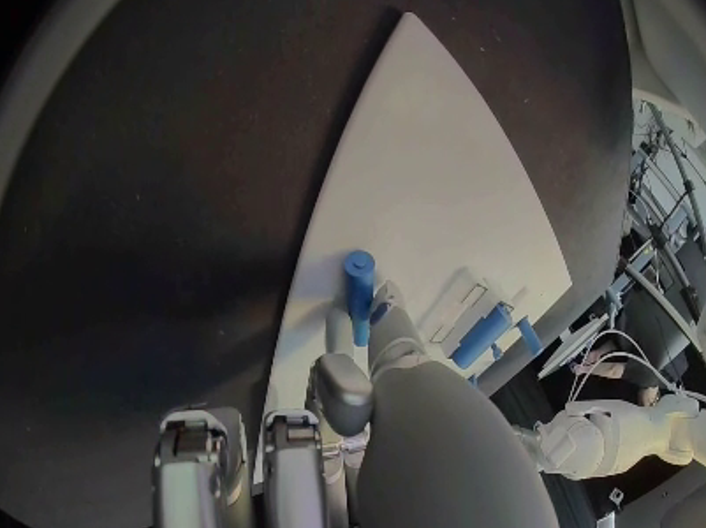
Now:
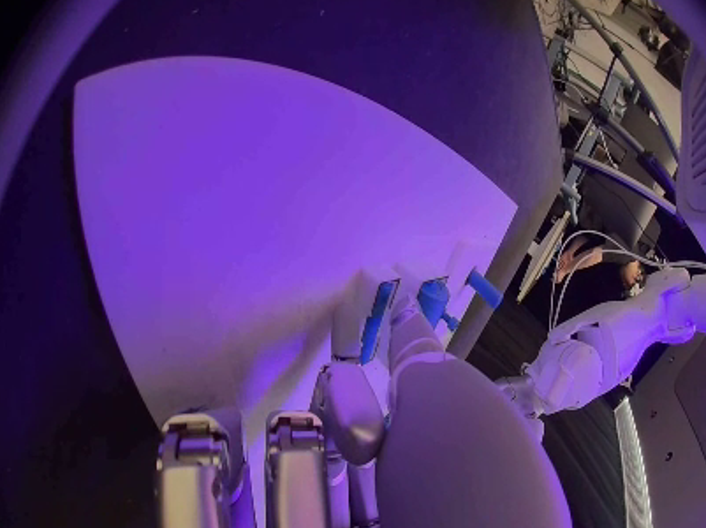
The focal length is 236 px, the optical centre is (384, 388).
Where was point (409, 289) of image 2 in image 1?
[490, 300]
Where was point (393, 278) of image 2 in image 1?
[480, 284]
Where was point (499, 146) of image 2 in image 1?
[574, 230]
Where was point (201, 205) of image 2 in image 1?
[423, 152]
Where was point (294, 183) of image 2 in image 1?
[466, 182]
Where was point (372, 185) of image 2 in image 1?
[498, 213]
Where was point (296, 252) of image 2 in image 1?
[445, 225]
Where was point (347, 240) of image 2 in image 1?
[470, 239]
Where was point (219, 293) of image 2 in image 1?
[396, 214]
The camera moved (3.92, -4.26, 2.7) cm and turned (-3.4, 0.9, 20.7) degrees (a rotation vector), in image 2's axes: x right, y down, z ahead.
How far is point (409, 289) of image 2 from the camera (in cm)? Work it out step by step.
Same point in image 1: (490, 300)
Lens distortion: too large to triangulate
Depth ~ 14.2 cm
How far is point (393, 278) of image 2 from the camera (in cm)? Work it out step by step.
Same point in image 1: (480, 284)
Lens distortion: too large to triangulate
Depth ~ 13.1 cm
